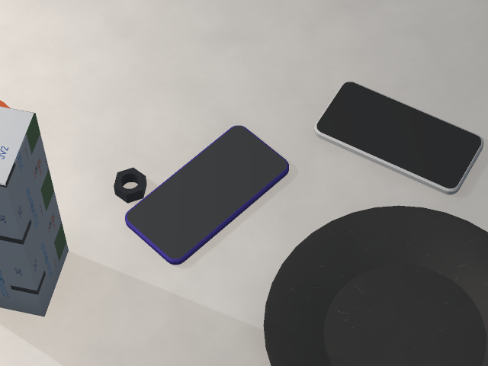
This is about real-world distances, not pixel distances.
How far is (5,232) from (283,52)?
375mm

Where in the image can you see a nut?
(130, 178)

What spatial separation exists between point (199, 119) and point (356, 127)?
0.471 ft

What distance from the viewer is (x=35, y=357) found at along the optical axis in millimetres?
1086

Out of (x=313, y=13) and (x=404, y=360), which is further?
(x=313, y=13)

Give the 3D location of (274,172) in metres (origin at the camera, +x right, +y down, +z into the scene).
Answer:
(0.027, -0.009, 1.174)

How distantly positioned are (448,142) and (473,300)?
0.158m

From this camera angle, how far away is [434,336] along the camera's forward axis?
108.7 centimetres

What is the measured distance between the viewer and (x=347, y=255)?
44.25 inches

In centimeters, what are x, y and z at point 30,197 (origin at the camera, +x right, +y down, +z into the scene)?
(-16.1, 1.1, 100.6)

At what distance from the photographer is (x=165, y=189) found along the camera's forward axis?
1.166 metres

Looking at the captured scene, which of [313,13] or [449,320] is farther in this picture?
[313,13]

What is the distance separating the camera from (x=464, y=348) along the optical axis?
3.546 feet

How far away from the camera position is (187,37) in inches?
50.11

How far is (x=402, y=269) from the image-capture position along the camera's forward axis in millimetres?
1123

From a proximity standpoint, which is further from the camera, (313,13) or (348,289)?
(313,13)

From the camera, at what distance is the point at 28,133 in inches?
38.23

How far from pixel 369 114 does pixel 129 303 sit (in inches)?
11.10
